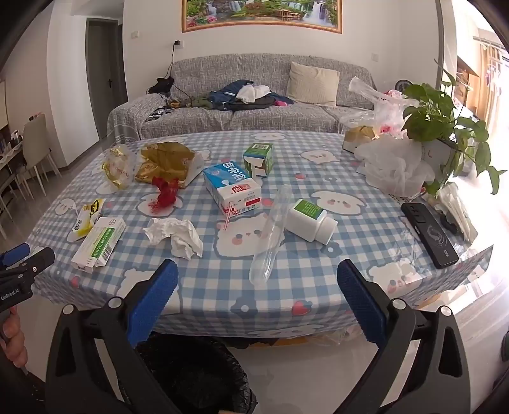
The width of the white bottle is 6.9 centimeters.
The distance from the black phone @ [416, 213] to the white bottle @ [308, 220] is 25.6 centimeters.
Of the white bottle and the small green carton, the camera is closer to the white bottle.
Comparing the black phone with the tissue @ [186, 242], the nearer to the camera is the tissue.
The distance separating the tissue @ [186, 242] and the small green carton @ [257, 155] is roughly 22.4 centimeters.
